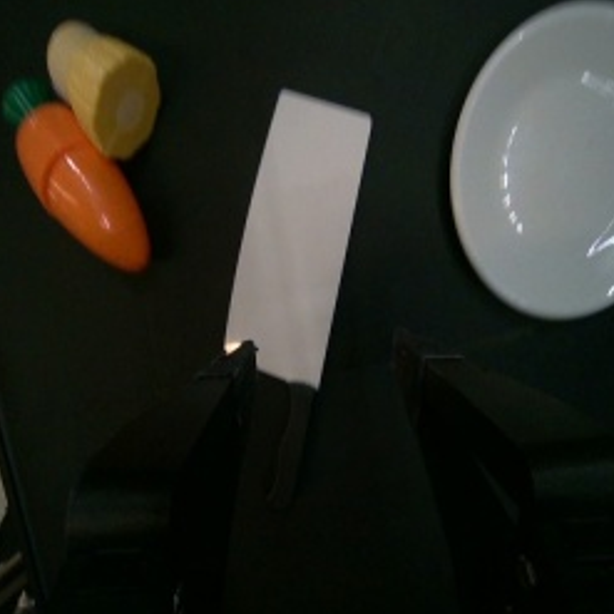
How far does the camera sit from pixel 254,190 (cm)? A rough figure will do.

Somewhere near 26 cm.

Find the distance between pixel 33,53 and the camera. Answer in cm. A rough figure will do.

Estimated at 28 cm.

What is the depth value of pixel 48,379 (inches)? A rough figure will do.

11 in, roughly.

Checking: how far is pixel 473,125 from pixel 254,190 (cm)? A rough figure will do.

About 14 cm apart.

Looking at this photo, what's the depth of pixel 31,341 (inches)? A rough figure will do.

Maybe 11 in.

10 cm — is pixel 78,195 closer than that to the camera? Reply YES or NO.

NO

